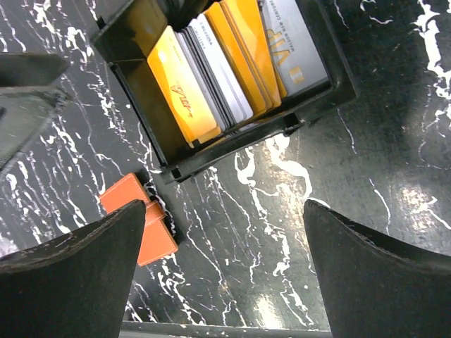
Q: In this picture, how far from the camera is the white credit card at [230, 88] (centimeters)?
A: ~21.1 centimeters
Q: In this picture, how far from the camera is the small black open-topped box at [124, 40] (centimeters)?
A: ~20.3 centimeters
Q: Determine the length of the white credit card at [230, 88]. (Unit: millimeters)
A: ~84 millimeters
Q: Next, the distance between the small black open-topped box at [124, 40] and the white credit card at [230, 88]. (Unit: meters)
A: ~0.086 meters
